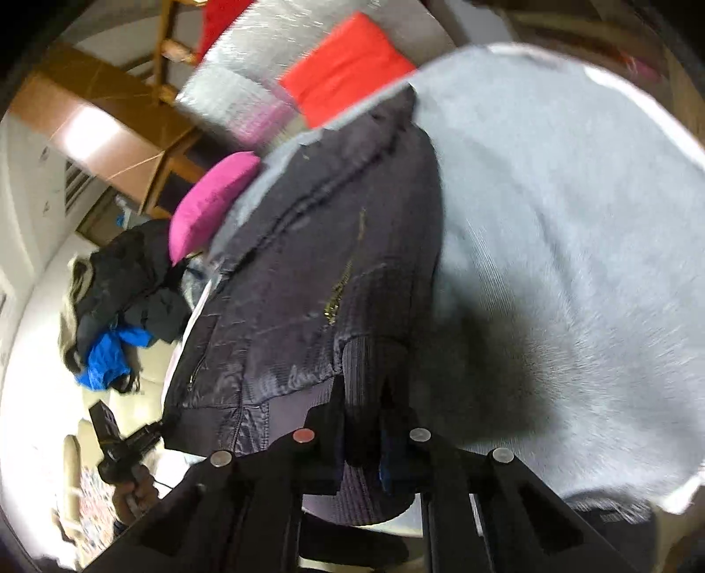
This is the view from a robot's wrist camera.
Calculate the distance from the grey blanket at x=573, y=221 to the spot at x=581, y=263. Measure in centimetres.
3.7 cm
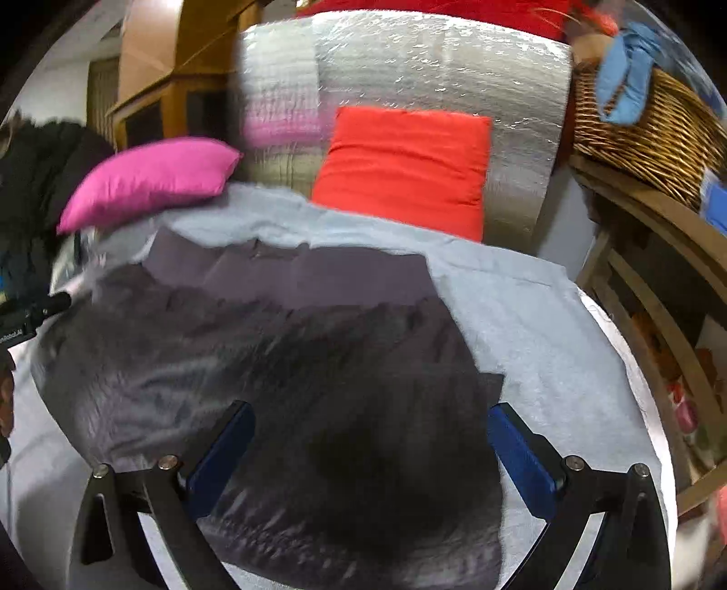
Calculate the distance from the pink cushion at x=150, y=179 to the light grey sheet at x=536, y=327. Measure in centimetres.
65.3 cm
